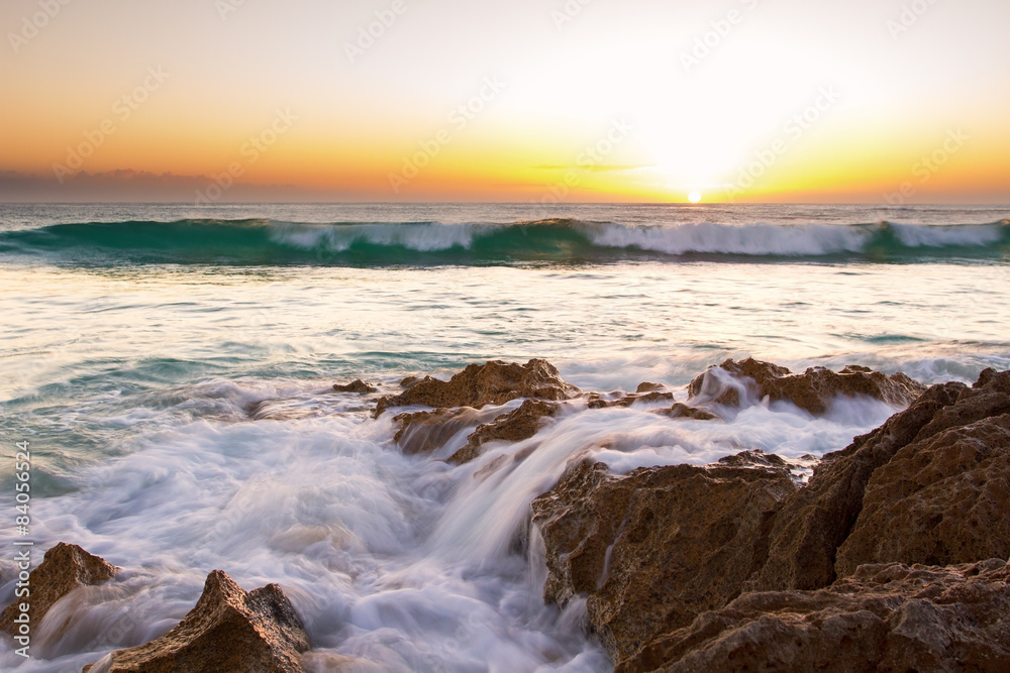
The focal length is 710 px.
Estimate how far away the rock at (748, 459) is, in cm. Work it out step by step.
Endpoints: (717, 461), (786, 463)
Real size ≈ 29.5 cm
Size in pixels = sqrt((786 - 717)^2 + (463 - 461)^2) = 69 px
Distance = focal length * real size / size in pixels = 710 * 29.5 / 69 = 303.6 cm
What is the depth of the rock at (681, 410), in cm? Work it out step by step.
Endpoints: (653, 411), (716, 416)
Real size ≈ 37.1 cm
Size in pixels = sqrt((716 - 653)^2 + (416 - 411)^2) = 63 px
Distance = focal length * real size / size in pixels = 710 * 37.1 / 63 = 418.1 cm
